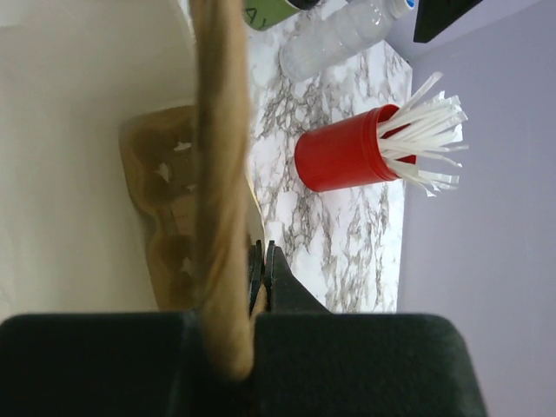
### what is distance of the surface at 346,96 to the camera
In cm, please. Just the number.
65.9

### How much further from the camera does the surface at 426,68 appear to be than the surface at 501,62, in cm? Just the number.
13.3

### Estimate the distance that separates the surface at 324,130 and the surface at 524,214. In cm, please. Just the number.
39.6

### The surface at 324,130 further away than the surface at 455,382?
yep

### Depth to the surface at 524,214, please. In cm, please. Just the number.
60.1

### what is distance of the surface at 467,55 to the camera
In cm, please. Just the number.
75.6

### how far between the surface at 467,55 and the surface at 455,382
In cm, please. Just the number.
90.7

